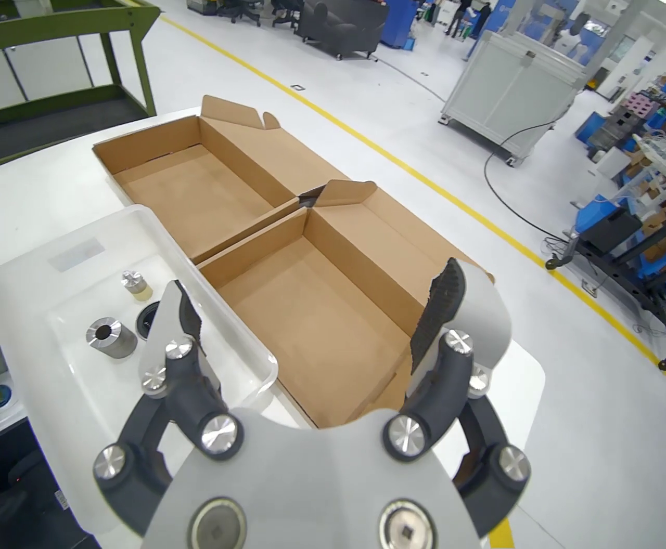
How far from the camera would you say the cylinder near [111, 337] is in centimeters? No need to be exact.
~28 centimetres
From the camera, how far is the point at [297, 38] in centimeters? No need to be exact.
~344 centimetres
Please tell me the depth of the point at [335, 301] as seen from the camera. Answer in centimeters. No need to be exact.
~42 centimetres
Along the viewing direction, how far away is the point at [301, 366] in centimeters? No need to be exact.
~35 centimetres
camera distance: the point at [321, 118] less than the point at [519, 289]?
no
